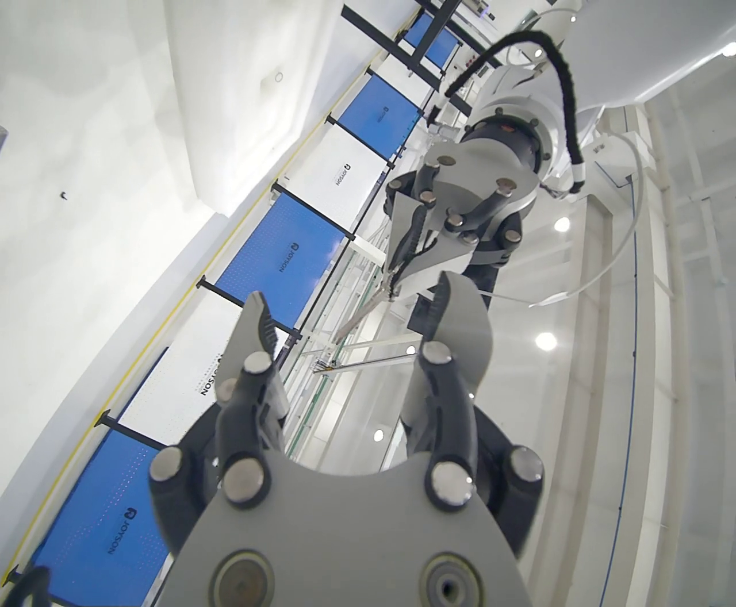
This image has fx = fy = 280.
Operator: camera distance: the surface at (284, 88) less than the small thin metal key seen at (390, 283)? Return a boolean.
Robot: False
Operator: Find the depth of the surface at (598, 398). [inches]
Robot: It's about 120.8 in away.
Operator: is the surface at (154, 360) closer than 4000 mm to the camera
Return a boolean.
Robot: True
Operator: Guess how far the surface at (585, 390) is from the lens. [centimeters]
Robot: It's 313.0 cm away.
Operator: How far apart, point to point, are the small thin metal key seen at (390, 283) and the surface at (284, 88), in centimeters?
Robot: roughly 31.8 cm
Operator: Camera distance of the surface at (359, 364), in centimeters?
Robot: 466.9 cm or so.
